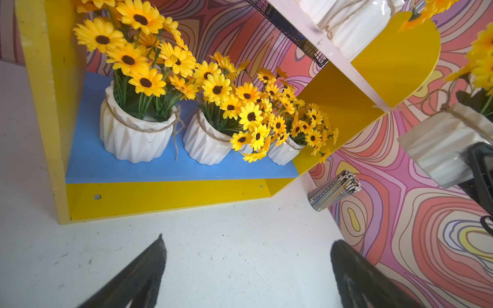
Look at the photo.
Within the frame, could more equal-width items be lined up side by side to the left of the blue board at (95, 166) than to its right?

No

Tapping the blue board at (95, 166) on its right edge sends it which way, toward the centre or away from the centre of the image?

Away from the centre

